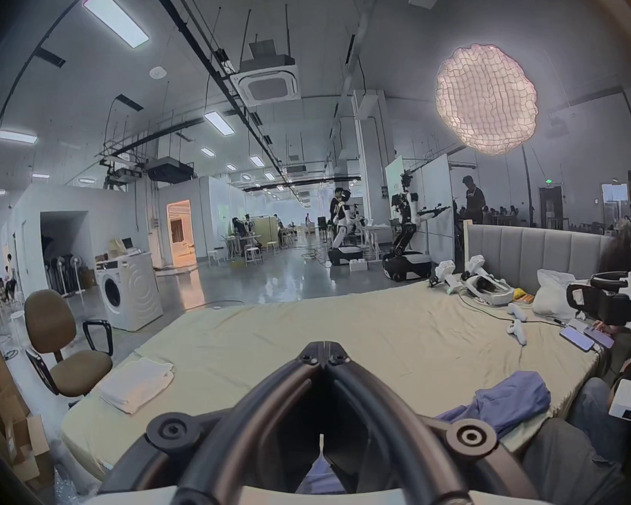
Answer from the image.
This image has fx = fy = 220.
> Need the farther of the surface at (177,311) and the surface at (153,288) from the camera. Return JSON.
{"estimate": "surface at (177,311)"}
> distance from camera to the surface at (307,76) (meters)? Return JSON.
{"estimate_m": 4.79}
> If I'm looking through this camera, how far away is the surface at (161,198) (meters)? Return JSON.
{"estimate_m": 6.46}
> i need the depth for the surface at (191,184)
(in meters) Return JSON.
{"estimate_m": 6.47}
> How far does the camera sit from the surface at (387,66) (meters)? Return JSON.
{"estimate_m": 4.29}
> Checking: how far is the surface at (170,146) from my camera right now (meters)? Return JSON.
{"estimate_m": 5.72}
